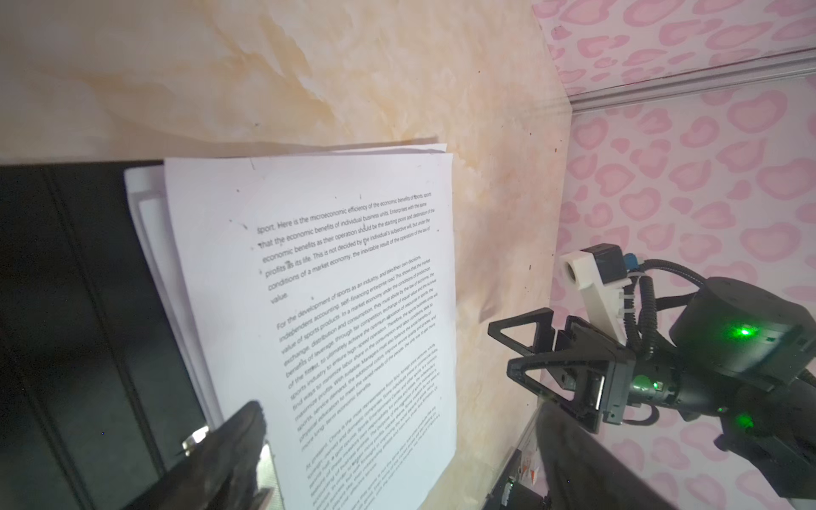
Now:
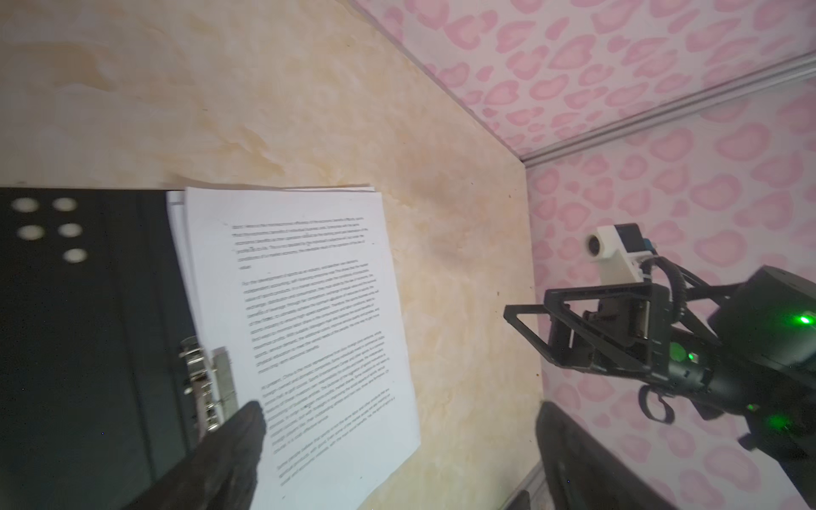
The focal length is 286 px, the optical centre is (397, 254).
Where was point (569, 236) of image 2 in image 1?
[603, 201]
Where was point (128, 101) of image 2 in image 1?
out of view
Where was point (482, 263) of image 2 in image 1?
[523, 235]
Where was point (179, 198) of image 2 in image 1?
[150, 183]
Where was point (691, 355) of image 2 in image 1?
moved
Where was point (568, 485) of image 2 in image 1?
on the gripper
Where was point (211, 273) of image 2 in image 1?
[225, 322]
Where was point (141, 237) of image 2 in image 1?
[73, 275]
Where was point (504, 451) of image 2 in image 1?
[510, 422]
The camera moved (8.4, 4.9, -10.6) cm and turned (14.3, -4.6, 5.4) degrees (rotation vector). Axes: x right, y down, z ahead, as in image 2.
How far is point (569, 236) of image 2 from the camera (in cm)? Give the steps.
In image 1: (603, 201)
Lens distortion: small
With the camera's turn undone = (603, 201) rotated by (-14.3, 4.6, -5.4) degrees = (632, 251)
Disparity in x = 632 - 569 = 63 px
Pixels from centre = 632 - 397 = 235 px
Depth = (focal length * move right - pixels from centre * move ahead) / disparity = (286 * 8.4 - 235 * (-10.6)) / 63 = (2402.4 - (-2491)) / 63 = 4893.4 / 63 = 77.7 cm
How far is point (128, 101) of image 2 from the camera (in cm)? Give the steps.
In image 1: out of view, so can't triangulate
Estimated depth ~ 20.1 cm
